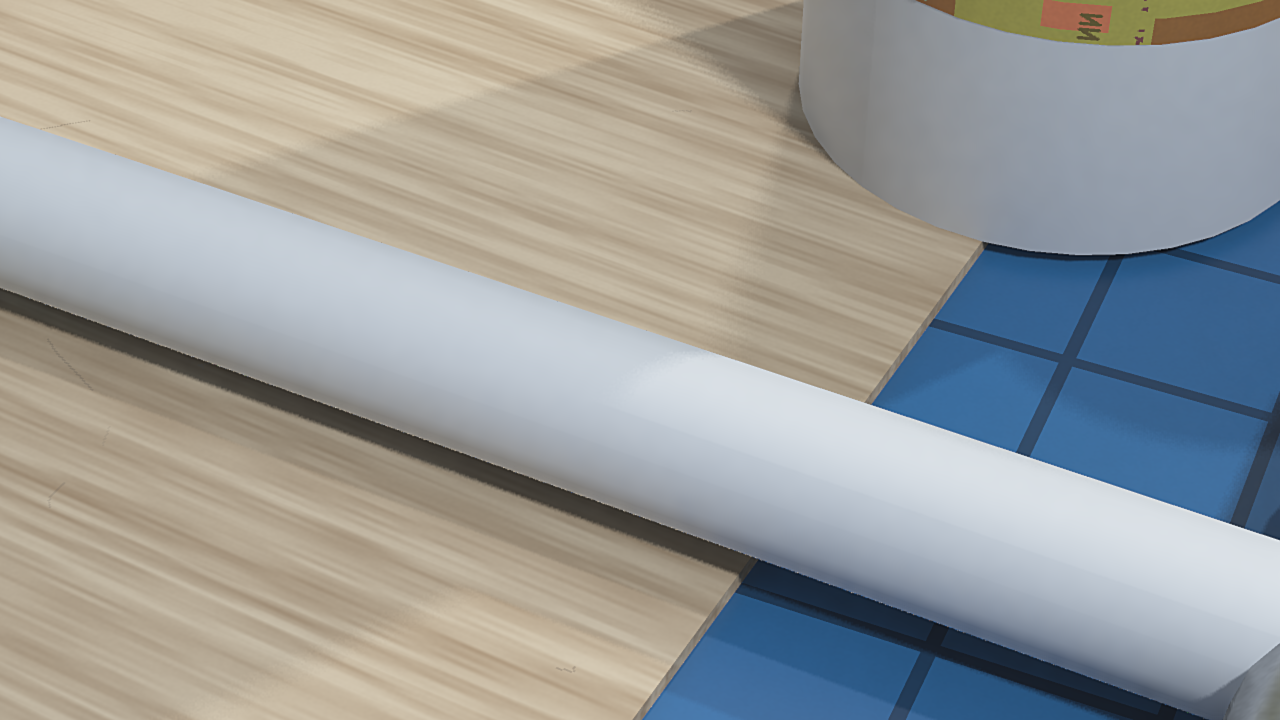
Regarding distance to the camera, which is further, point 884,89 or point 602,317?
point 884,89

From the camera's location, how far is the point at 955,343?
0.41 m

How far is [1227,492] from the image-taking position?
381mm

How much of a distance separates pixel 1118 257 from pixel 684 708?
0.12 metres

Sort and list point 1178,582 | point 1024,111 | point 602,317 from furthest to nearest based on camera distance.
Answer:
point 1024,111
point 602,317
point 1178,582

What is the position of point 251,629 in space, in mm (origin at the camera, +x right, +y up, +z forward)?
(-52, -36, 356)

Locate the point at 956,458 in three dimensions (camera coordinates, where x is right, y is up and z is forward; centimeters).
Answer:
(4.1, -1.3, 34.5)

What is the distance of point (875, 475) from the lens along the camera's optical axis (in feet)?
1.13

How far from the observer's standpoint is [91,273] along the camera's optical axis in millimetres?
384

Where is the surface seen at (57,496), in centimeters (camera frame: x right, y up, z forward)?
(-8.3, -1.9, 37.4)

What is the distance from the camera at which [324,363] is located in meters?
0.37

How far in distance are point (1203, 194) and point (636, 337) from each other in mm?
105

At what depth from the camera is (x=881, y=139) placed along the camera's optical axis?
420 millimetres

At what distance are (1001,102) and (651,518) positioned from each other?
90 millimetres

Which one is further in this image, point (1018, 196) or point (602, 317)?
point (1018, 196)

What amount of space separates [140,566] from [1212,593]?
14.5cm

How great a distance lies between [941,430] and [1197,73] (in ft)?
0.27

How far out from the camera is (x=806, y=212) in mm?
425

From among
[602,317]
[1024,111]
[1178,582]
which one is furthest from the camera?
[1024,111]

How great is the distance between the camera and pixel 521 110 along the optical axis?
44.5cm

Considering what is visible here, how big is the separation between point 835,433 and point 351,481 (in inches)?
2.89

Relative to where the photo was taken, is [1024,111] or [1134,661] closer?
[1134,661]

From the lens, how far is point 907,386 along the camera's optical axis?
39.7 centimetres
